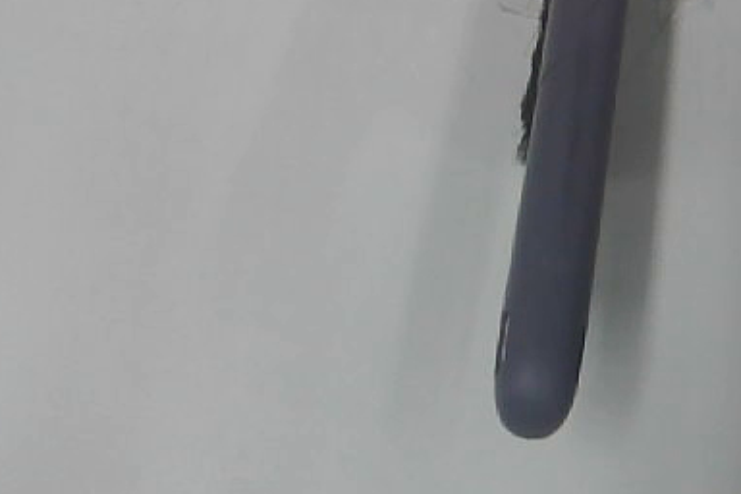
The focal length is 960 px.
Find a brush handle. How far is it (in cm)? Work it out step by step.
Location: (545, 317)
Edge pixels: (526, 157), (605, 169)
Size in the image = √((605 − 526)² + (169 − 157)²) = 80 px
Physical size ≈ 2.7 cm
Depth = focal length × physical size ÷ size in the image = 960 × 2.7 ÷ 80 = 32.4 cm
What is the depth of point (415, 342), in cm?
44.2
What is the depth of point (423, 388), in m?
0.44
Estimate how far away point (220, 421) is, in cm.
43.3
